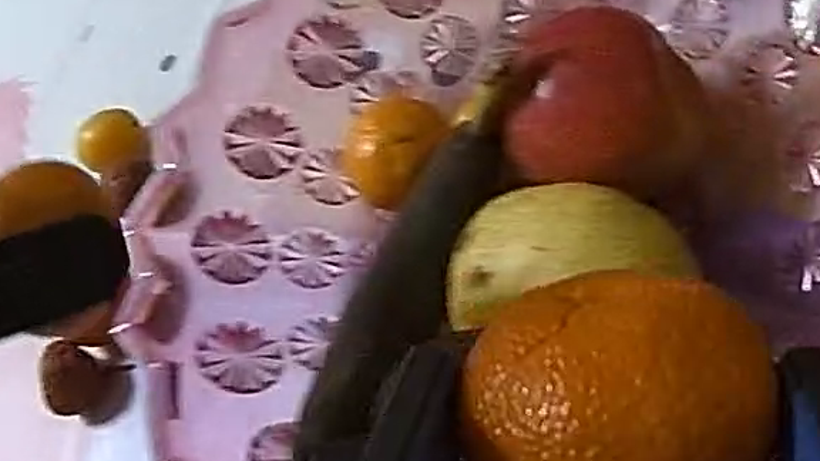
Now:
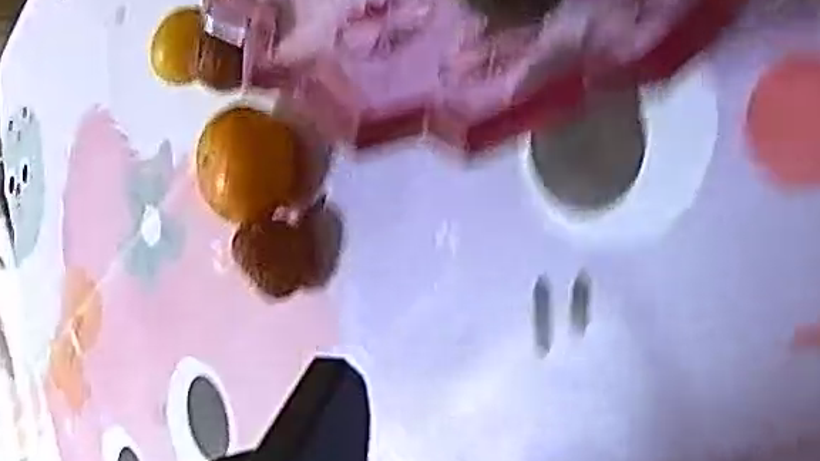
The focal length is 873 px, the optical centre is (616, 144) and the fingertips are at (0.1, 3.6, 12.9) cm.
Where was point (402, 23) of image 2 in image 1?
[250, 368]
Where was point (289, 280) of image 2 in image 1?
[69, 407]
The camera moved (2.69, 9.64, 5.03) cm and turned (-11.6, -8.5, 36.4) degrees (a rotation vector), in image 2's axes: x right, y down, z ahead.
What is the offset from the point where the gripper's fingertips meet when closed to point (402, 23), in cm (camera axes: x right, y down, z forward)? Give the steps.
Same point in image 1: (250, 368)
Lens distortion: too large to triangulate
Estimated depth: about 22.9 cm
Right of the camera: about -5.8 cm
Down from the camera: about -3.3 cm
Offset = (right, down, depth) - fingertips = (-5.8, -3.3, 22.9) - (0.1, 3.6, 12.9) = (-5.9, -6.9, 10.0) cm
Is that point where the fingertips would close? no
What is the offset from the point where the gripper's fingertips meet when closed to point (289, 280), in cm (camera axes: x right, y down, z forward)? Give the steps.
Same point in image 1: (69, 407)
Lens distortion: too large to triangulate
Estimated depth: about 30.2 cm
Right of the camera: about -12.0 cm
Down from the camera: about 5.0 cm
Offset = (right, down, depth) - fingertips = (-12.0, 5.0, 30.2) - (0.1, 3.6, 12.9) = (-12.1, 1.4, 17.3) cm
Is that point where the fingertips would close? no
